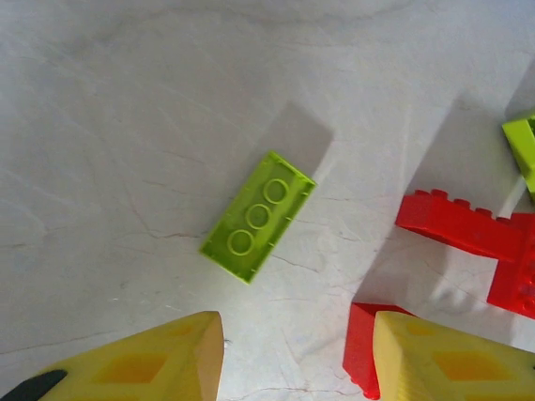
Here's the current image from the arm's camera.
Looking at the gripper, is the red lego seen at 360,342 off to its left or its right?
Right
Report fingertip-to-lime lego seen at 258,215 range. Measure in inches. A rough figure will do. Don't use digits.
Four inches
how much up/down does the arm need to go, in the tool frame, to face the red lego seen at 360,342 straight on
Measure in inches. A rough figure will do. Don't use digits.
Down: three inches
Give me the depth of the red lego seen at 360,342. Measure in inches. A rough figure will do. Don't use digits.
Eight inches
